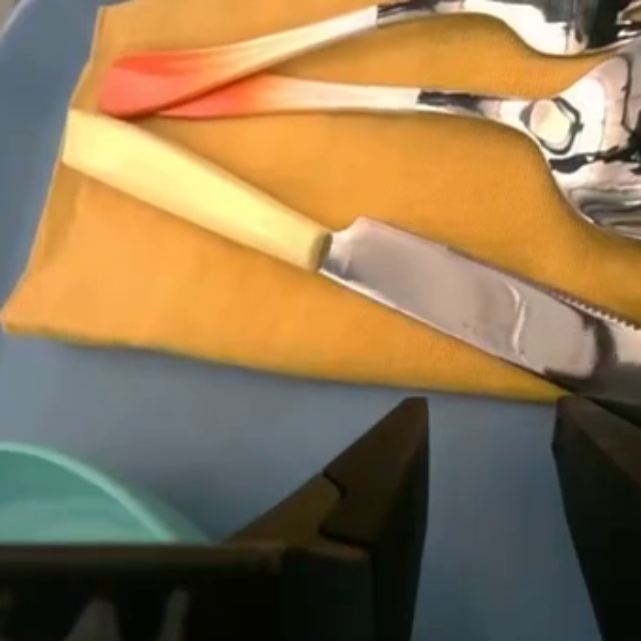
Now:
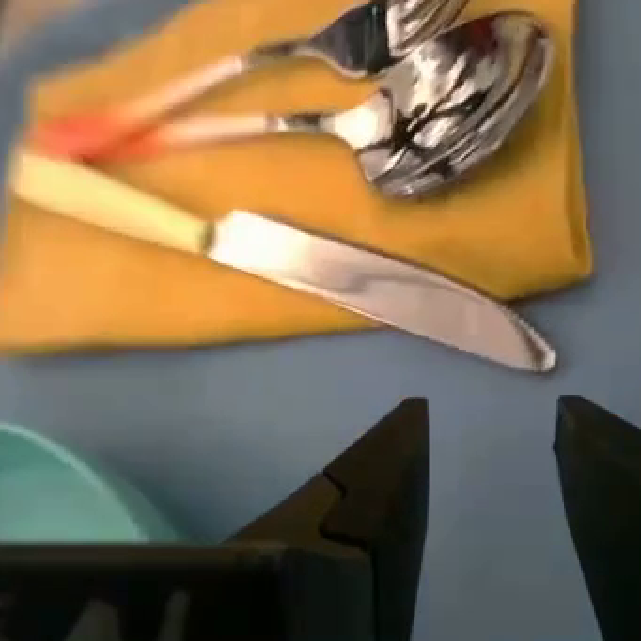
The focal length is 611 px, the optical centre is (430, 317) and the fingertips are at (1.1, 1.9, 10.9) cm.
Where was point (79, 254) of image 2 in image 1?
[146, 239]
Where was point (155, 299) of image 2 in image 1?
[243, 313]
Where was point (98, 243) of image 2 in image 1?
[174, 227]
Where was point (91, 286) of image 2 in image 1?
[159, 281]
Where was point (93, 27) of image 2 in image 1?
out of view
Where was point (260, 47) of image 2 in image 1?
out of view
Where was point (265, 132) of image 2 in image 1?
[415, 112]
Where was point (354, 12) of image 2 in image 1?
out of view
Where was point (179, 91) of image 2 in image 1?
[289, 42]
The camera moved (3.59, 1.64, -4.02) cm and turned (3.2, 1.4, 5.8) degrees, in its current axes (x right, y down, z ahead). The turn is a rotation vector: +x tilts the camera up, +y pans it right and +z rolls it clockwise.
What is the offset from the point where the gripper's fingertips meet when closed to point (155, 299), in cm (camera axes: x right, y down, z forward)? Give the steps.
Match in image 1: (243, 313)
Lens distortion: small
Without the rotation = (243, 313) rotated by (-3.2, -1.4, -5.8) degrees = (228, 367)
Parallax in x = 228 - 155 = 73 px
Pixels from centre = 228 - 430 = -202 px
Depth = (focal length · move right - pixels from centre · move ahead) / parallax = (611 · 3.59 - (-202) · (-4.02)) / 73 = (2193.49 - 812.04) / 73 = 1381.45 / 73 = 18.9 cm
Right of the camera = (x - centre x) · depth / focal length = (155 - 430) · 18.9 / 611 = -8.5 cm
Down from the camera = (y - centre y) · depth / focal length = (299 - 317) · 18.9 / 611 = -0.6 cm
From the fingertips = (right, down, depth) - fingertips = (-8.5, -0.6, 18.9) - (1.1, 1.9, 10.9) = (-9.6, -2.5, 8.0) cm
Between the fingers? no
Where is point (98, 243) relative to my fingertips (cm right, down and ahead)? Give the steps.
Match in image 1: (174, 227)
Lens distortion: small
Without the rotation = (174, 227) rotated by (-3.2, -1.4, -5.8) degrees = (152, 288)
Parallax in x = 152 - 98 = 54 px
Pixels from centre = 152 - 430 = -278 px
Depth = (focal length · move right - pixels from centre · move ahead) / parallax = (611 · 3.59 - (-278) · (-4.02)) / 54 = (2193.49 - 1117.56) / 54 = 1075.93 / 54 = 19.9 cm
Right of the camera = (x - centre x) · depth / focal length = (98 - 430) · 19.9 / 611 = -10.8 cm
Down from the camera = (y - centre y) · depth / focal length = (243 - 317) · 19.9 / 611 = -2.4 cm
From the fingertips = (right, down, depth) - fingertips = (-10.8, -2.4, 19.9) - (1.1, 1.9, 10.9) = (-11.9, -4.3, 9.0) cm
Between the fingers? no
